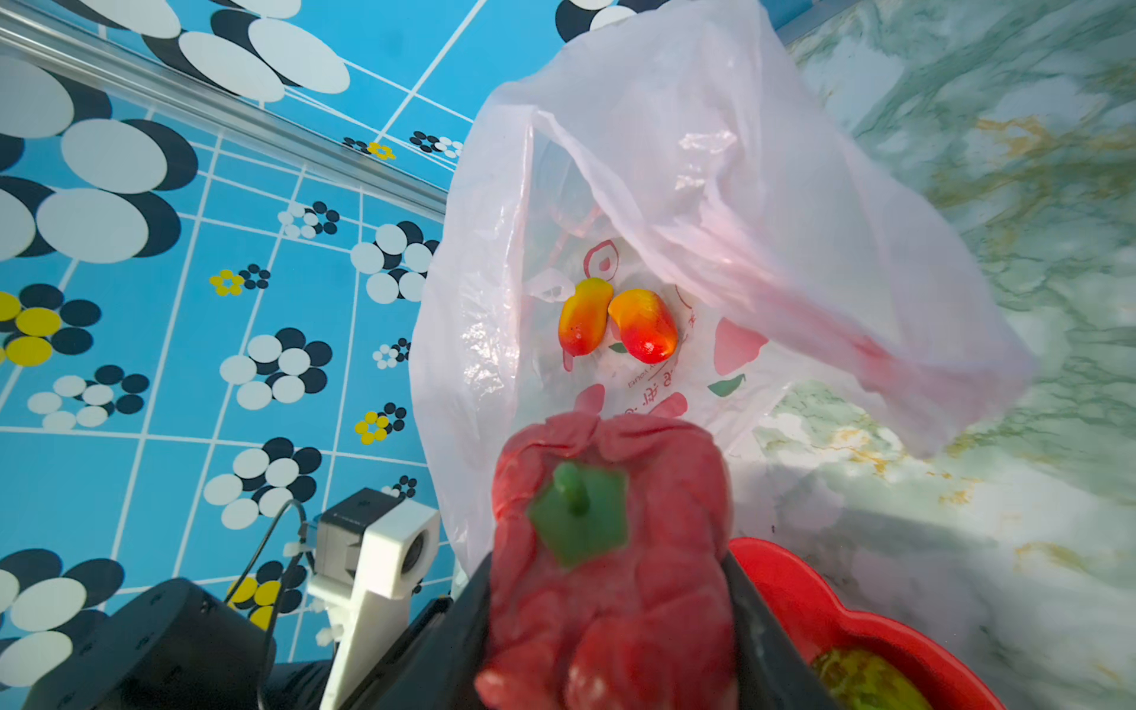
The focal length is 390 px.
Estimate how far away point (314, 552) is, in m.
0.204
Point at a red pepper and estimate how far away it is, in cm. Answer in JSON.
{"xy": [613, 632], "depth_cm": 6.7}
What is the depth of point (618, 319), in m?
0.365
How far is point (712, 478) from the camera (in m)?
0.083
